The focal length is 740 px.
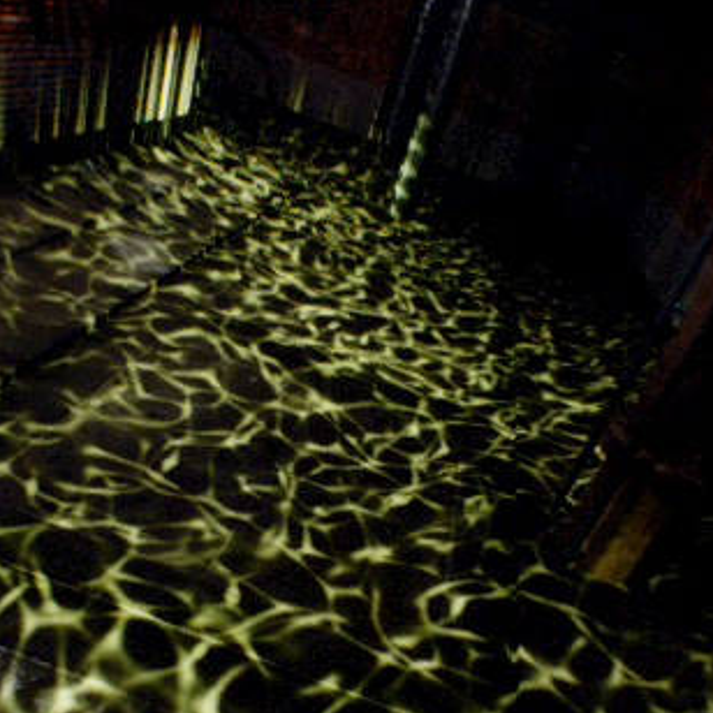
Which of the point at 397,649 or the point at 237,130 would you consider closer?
the point at 397,649

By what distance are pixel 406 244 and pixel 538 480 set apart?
31.4 ft

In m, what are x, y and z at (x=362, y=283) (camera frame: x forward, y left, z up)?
(13.32, -0.08, 1.15)

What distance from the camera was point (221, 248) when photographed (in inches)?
482

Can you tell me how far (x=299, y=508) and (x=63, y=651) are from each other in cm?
282

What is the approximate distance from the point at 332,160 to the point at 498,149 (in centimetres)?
423

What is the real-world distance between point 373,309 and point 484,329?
6.32 feet

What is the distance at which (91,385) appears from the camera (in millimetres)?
7392

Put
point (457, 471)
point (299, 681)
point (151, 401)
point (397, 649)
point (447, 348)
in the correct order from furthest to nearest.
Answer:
point (447, 348)
point (457, 471)
point (151, 401)
point (397, 649)
point (299, 681)

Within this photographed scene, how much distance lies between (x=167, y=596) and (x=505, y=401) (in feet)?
20.6

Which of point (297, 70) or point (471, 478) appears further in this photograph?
point (297, 70)

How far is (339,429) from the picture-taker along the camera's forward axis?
27.6 ft

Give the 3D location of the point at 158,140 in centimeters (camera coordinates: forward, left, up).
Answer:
(1430, 361, 377)

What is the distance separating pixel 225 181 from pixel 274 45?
22.9 ft

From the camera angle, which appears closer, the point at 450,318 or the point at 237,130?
the point at 450,318

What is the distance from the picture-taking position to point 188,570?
545 cm

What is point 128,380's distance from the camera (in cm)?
781

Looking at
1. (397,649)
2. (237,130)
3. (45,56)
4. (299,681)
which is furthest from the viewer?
(237,130)

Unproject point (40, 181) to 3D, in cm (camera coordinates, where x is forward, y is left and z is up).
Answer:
(1035, 423, 223)

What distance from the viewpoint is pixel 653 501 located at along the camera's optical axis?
6.29 metres

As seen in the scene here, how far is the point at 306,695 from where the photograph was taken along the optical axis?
459cm

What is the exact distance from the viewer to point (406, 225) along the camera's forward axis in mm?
18084

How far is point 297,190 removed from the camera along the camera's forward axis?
55.7ft
